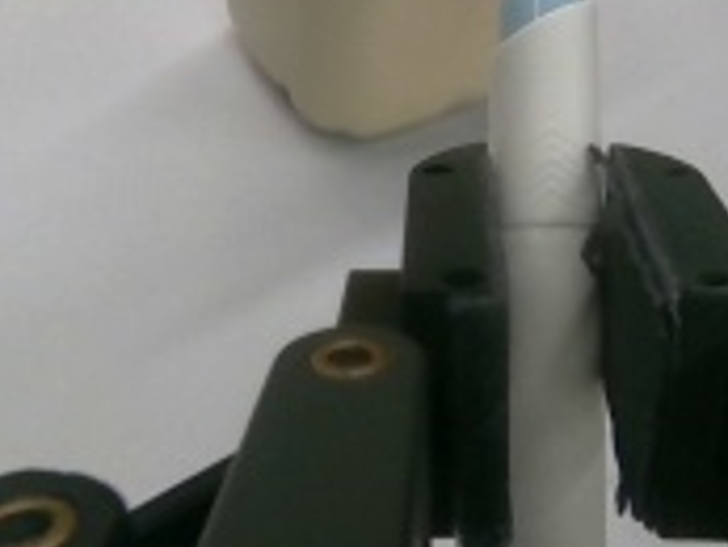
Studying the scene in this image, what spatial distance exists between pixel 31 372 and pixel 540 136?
0.553 feet

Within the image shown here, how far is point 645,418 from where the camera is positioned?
0.279 ft

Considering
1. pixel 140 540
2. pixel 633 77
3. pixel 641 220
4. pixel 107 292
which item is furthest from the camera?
pixel 633 77

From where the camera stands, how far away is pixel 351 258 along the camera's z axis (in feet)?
0.863

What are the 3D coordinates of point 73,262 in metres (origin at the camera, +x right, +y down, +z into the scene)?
(-0.077, -0.002, 0.257)

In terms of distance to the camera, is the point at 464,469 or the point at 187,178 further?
the point at 187,178

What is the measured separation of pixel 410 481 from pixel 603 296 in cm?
5.1

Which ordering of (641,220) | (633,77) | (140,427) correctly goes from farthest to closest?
(633,77), (140,427), (641,220)

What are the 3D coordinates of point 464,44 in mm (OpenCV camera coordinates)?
(31, -68, 273)

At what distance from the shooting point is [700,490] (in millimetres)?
84

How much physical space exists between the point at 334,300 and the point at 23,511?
0.627 feet

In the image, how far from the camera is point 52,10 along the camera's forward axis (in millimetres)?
321

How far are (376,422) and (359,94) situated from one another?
21.0cm

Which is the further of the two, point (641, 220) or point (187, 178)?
point (187, 178)

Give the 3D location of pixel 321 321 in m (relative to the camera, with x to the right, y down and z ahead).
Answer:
(-0.011, 0.013, 0.249)

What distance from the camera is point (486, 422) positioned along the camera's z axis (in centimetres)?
8.5

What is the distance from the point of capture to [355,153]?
0.949 ft

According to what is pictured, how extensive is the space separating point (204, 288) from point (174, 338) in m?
0.018

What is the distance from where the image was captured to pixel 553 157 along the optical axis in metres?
0.108

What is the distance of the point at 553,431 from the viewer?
0.349 feet

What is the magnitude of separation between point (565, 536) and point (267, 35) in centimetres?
21.0

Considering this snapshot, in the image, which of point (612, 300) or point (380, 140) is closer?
point (612, 300)

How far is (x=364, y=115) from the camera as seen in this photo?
276 mm
